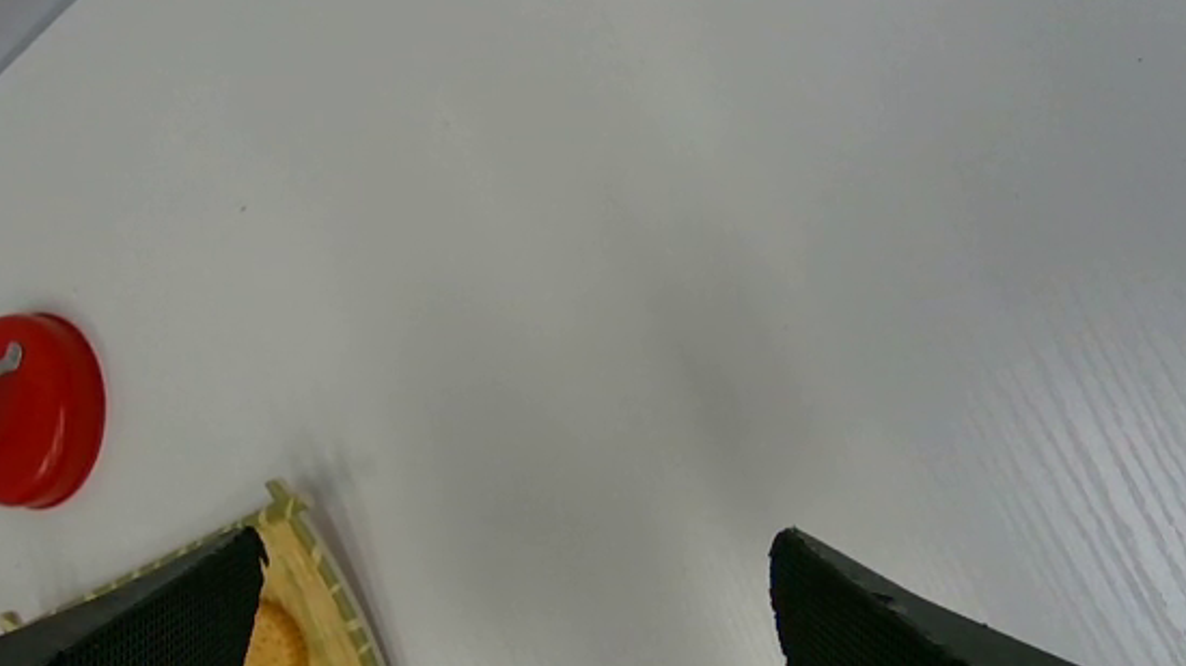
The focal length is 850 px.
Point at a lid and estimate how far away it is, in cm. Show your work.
Pixel: (24, 393)
Edges: (25, 313), (25, 505)
Size in the image = 505 - 313 = 192 px
Physical size ≈ 10.3 cm
Distance from the camera = focal length · physical size / size in the image = 850 · 10.3 / 192 = 45.6 cm
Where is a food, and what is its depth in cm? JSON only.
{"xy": [279, 662], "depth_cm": 37.5}
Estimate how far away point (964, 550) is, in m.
0.277
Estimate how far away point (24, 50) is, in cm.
49.9
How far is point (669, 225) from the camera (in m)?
0.322
